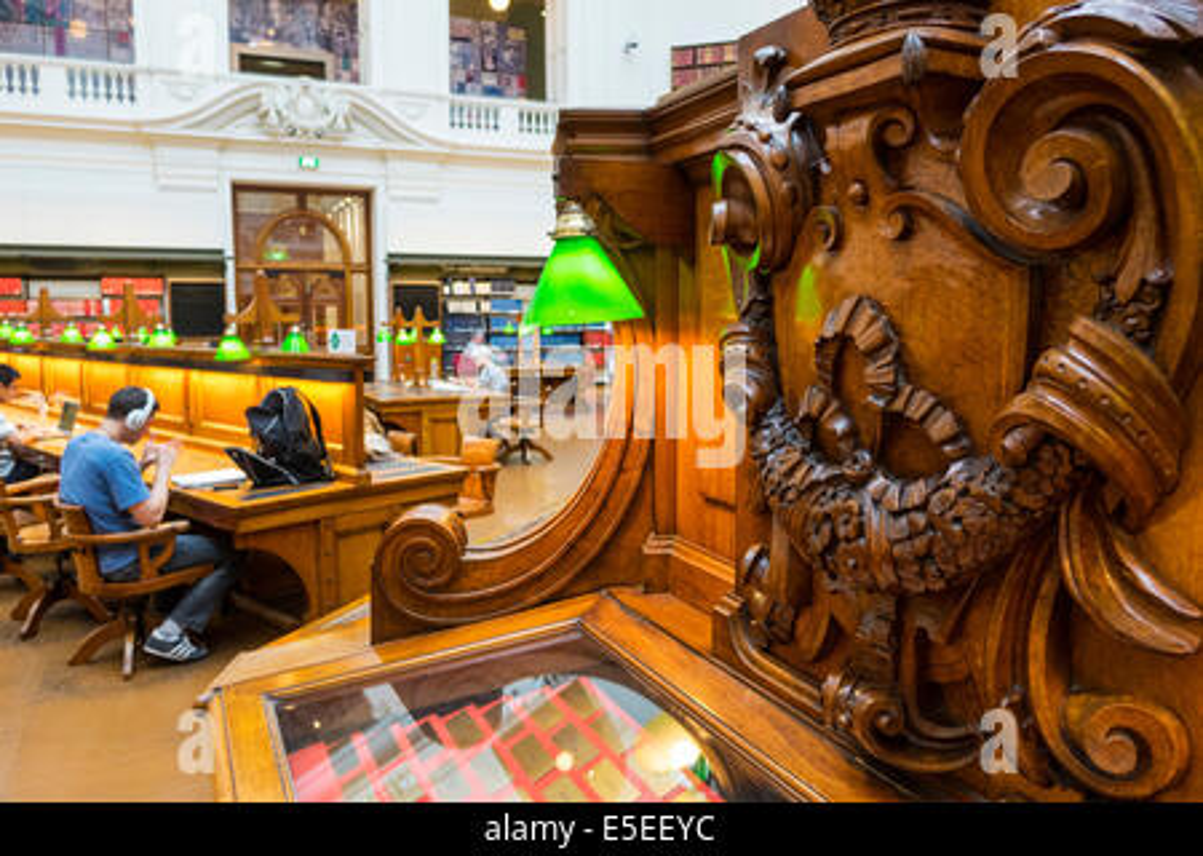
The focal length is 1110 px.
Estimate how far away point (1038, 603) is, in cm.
168.4
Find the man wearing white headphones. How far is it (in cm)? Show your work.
Position in the image: (143, 509)
Opposite edges: (110, 399), (204, 656)
Span in pixels = sqrt((204 - 110)^2 + (656 - 399)^2) = 274 px
True span: about 114.6 cm
Depth = focal length * true span / span in pixels = 1110 * 114.6 / 274 = 464.3 cm
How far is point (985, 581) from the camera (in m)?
1.727
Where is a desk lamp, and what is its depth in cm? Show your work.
Position in the image: (581, 279)
Opposite edges: (568, 201), (586, 322)
Span in pixels = sqrt((586 - 568)^2 + (322 - 201)^2) = 122 px
True span: about 26.8 cm
Depth = focal length * true span / span in pixels = 1110 * 26.8 / 122 = 243.8 cm
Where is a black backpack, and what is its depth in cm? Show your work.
Position in the image: (287, 442)
Opposite edges: (279, 389), (292, 482)
Span in pixels = sqrt((292 - 279)^2 + (482 - 389)^2) = 94 px
True span: about 42.6 cm
Depth = focal length * true span / span in pixels = 1110 * 42.6 / 94 = 503.0 cm
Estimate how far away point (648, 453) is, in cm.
254.8
